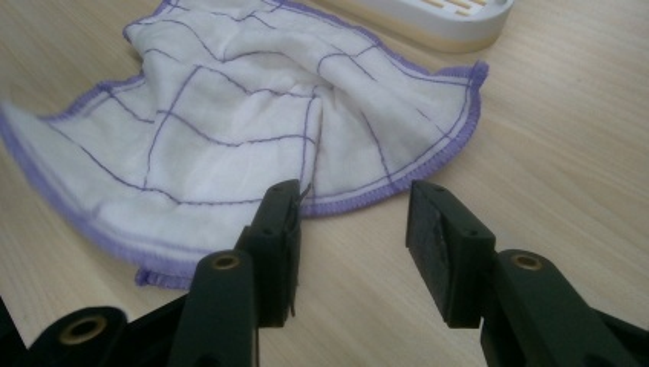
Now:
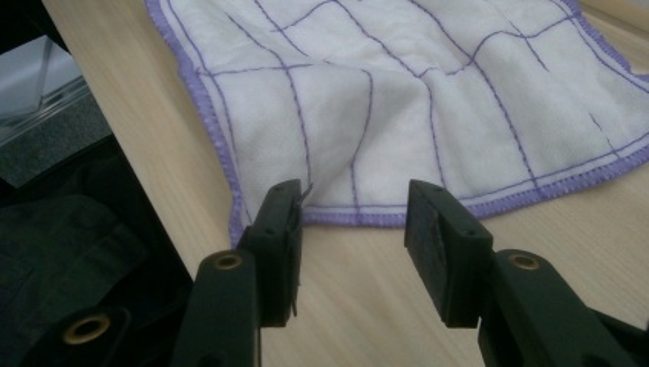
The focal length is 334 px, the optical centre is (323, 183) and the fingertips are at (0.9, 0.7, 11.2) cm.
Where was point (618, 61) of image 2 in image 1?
[418, 71]
